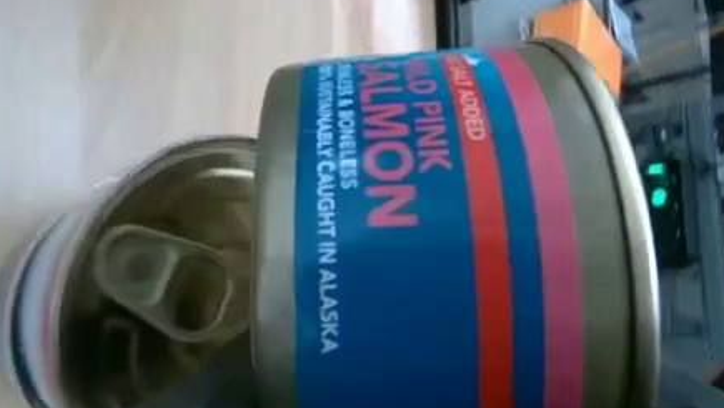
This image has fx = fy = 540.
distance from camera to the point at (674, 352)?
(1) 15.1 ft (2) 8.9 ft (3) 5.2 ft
(2) 8.9 ft

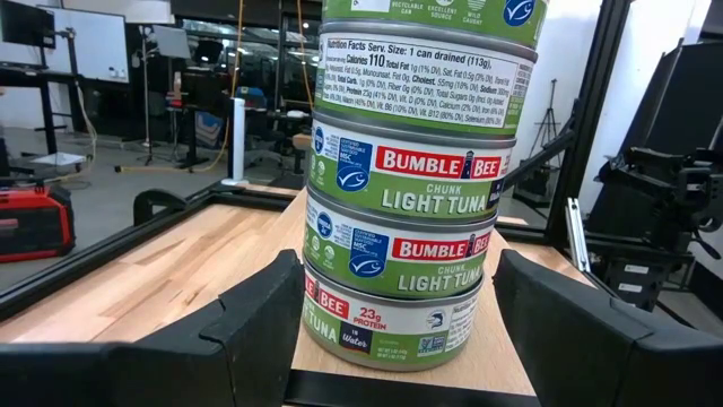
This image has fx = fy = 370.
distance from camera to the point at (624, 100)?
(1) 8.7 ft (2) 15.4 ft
(1) 8.7 ft

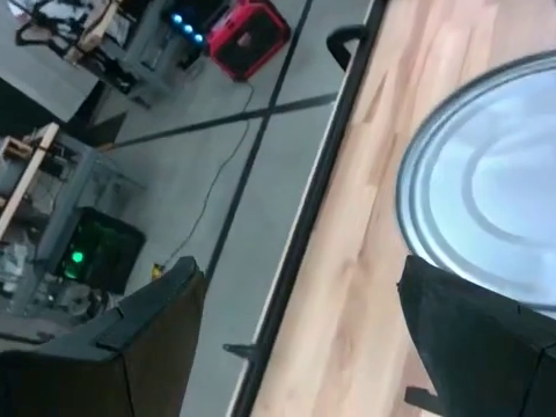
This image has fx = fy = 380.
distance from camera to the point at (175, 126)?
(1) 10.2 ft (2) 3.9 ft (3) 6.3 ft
(1) 10.2 ft

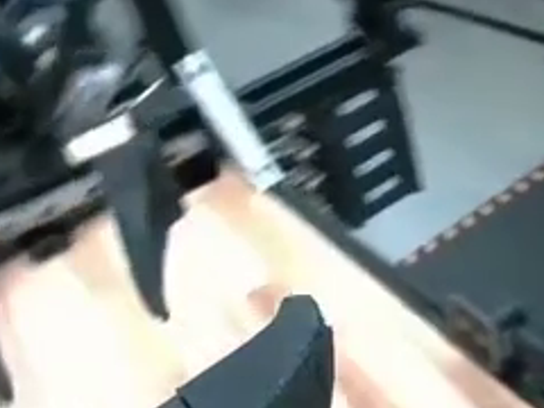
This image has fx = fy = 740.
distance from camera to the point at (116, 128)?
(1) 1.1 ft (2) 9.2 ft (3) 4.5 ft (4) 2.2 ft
(1) 1.1 ft

